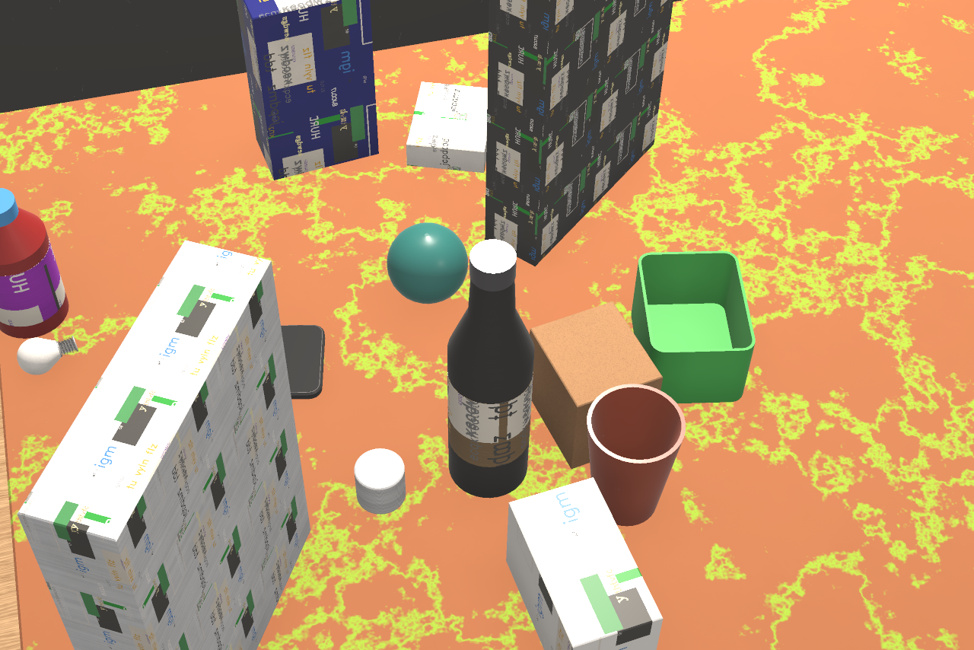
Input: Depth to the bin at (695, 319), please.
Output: The depth is 1195 millimetres.
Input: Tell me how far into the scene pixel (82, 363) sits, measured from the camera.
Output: I'd say 1160 millimetres.
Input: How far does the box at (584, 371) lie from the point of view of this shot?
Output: Roughly 1060 millimetres from the viewpoint.
